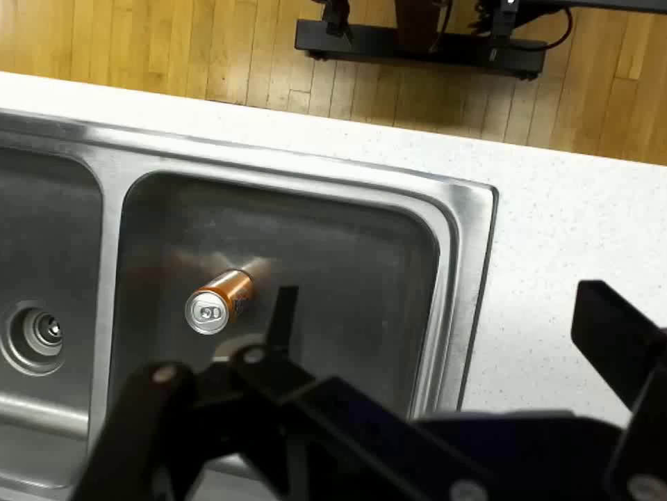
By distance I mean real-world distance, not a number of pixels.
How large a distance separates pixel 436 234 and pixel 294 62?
1007mm

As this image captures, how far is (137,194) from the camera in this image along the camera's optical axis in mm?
589

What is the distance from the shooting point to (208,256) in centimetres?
70.4

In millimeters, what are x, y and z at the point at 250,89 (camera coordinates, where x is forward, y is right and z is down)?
(1409, -228, -443)

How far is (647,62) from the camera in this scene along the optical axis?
1.270m

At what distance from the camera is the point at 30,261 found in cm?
73.8

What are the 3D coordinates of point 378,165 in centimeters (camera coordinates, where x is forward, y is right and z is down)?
(52.5, 4.6, -8.8)

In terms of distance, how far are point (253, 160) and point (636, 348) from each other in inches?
17.88

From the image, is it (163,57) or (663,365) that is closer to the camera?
(663,365)

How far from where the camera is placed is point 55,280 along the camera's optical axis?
737 mm

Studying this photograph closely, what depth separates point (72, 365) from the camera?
75.3cm

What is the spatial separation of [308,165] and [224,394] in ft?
1.418

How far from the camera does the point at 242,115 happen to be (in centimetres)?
53.8

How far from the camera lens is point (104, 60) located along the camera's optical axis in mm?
1455

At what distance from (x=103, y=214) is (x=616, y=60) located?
1.276 m

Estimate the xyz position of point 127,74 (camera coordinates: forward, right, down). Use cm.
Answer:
(145.1, -58.1, -49.6)

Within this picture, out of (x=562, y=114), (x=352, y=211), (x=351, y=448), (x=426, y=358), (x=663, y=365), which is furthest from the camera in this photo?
(x=562, y=114)

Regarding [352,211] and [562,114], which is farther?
[562,114]

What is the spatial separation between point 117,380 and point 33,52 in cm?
126.7

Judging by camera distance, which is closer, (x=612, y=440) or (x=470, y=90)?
(x=612, y=440)

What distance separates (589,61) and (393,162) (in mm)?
1040

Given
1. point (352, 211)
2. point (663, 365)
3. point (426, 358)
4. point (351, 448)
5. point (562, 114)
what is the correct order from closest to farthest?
point (351, 448) → point (663, 365) → point (426, 358) → point (352, 211) → point (562, 114)

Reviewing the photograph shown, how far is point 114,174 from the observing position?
56.9 centimetres
